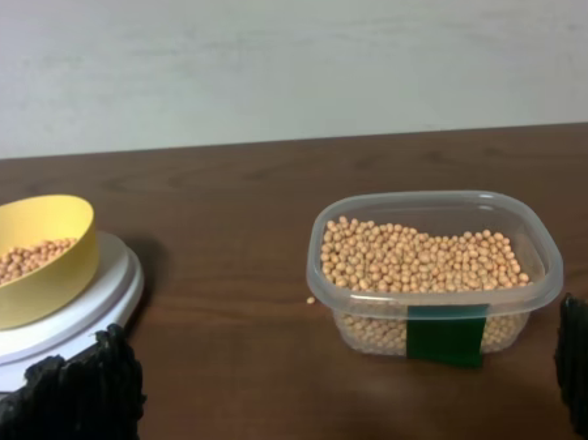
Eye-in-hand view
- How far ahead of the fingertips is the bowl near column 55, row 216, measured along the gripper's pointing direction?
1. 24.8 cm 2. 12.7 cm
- 1.
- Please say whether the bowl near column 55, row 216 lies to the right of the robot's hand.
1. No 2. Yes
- 1.
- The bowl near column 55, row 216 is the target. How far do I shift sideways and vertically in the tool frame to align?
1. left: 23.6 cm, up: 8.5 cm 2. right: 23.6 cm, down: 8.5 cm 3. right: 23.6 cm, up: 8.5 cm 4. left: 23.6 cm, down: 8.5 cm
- 4.
